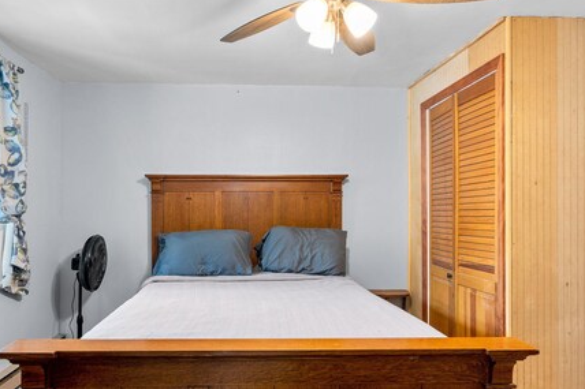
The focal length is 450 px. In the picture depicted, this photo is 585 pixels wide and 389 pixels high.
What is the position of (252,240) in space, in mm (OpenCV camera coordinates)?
(-339, 390, 3710)

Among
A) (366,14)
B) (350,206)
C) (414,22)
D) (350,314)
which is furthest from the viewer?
(350,206)

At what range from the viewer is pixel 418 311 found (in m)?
3.77

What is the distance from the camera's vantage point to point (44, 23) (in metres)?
2.57

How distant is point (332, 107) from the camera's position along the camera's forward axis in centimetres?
396

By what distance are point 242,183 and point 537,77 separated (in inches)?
85.0

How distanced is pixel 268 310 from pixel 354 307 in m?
0.47

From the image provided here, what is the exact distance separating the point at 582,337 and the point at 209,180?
272 cm

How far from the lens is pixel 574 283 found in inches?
102

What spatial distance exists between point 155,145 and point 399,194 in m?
2.14

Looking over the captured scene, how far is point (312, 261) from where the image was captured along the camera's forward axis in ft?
11.4

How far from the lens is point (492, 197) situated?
2.75 m

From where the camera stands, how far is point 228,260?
3328 mm

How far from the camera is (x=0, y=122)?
8.86ft

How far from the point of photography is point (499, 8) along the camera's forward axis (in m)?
2.58

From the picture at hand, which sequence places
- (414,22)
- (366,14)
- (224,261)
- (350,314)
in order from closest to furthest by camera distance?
(366,14) → (350,314) → (414,22) → (224,261)

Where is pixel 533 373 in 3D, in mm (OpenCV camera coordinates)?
(1319, 990, 2530)

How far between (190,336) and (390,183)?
8.60 feet

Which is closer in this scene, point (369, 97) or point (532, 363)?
point (532, 363)

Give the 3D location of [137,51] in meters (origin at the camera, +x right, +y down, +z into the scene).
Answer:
(-1.04, -0.95, 3.02)

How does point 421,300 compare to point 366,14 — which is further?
point 421,300

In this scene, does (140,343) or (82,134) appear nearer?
(140,343)

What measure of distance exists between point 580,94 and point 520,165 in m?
0.51
